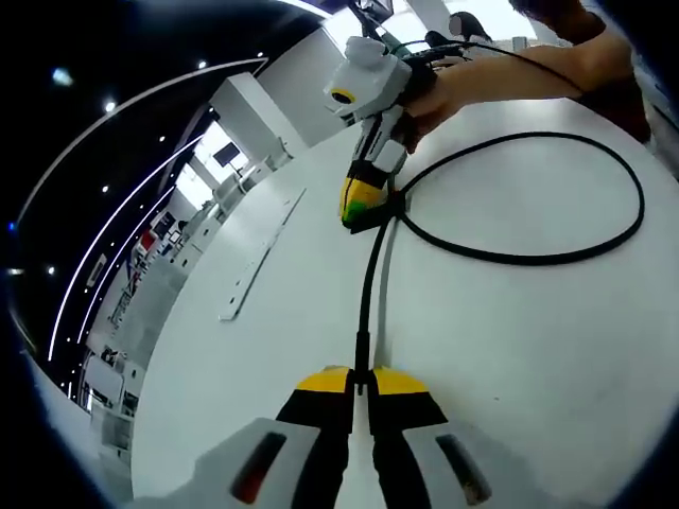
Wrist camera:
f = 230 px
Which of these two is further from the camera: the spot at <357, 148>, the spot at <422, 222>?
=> spot at <357, 148>
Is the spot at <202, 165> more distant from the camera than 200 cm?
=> yes
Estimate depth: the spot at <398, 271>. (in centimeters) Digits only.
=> 16
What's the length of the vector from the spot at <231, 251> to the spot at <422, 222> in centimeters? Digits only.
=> 44
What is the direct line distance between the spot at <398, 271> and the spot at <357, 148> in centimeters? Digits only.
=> 16
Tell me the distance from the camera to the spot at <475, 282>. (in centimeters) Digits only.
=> 12
